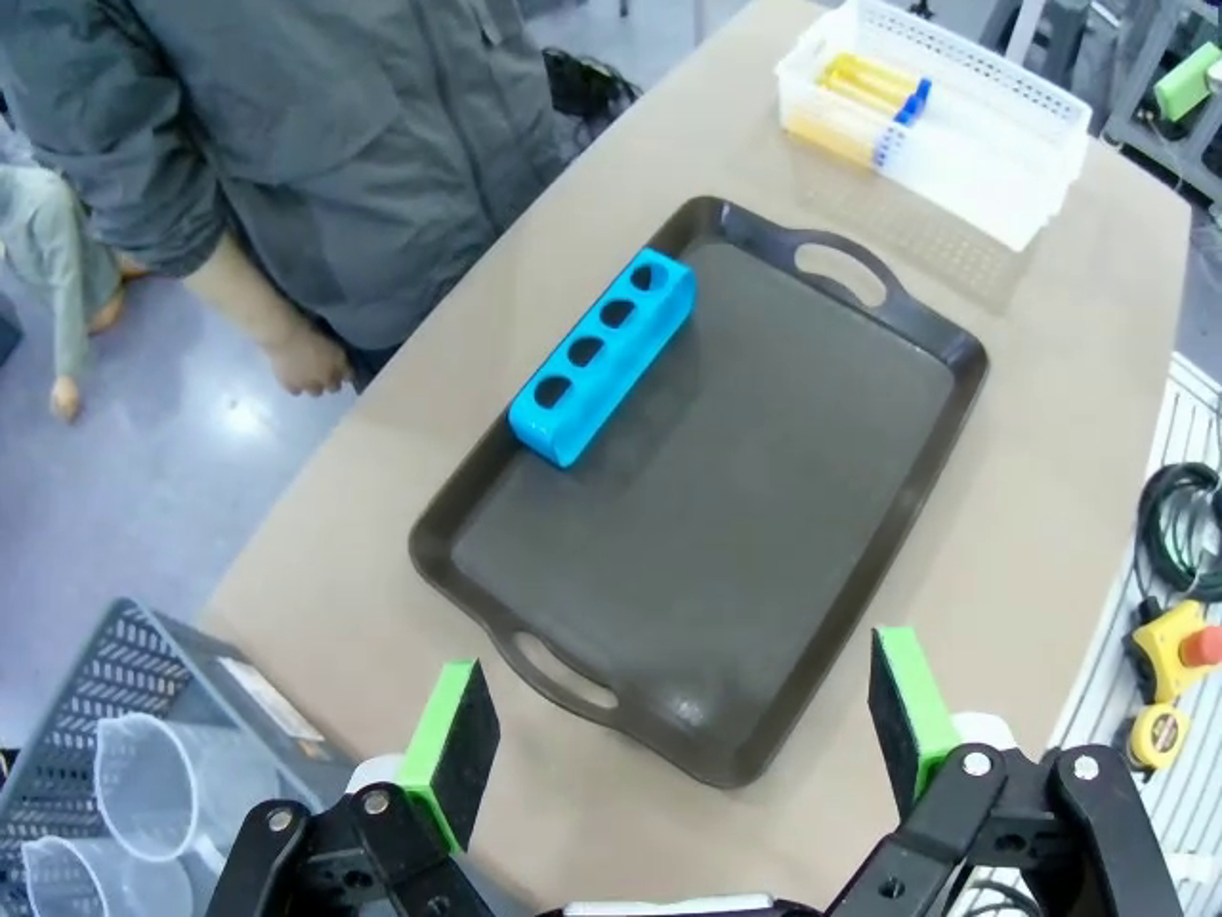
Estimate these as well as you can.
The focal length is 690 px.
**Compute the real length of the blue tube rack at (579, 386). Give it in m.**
0.173 metres.

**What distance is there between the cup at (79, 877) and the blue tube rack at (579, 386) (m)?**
0.530 metres.

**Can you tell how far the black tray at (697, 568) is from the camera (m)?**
0.473 metres.

